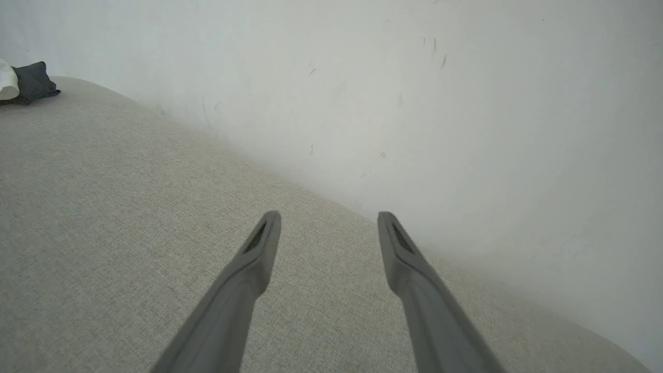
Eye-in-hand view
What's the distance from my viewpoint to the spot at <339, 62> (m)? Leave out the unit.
0.367
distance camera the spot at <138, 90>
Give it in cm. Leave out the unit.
61.0
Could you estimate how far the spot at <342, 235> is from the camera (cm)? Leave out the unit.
28.8
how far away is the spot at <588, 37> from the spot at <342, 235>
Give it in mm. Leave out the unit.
322
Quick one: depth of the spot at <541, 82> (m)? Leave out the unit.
0.275
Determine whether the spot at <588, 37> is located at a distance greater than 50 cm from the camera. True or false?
false
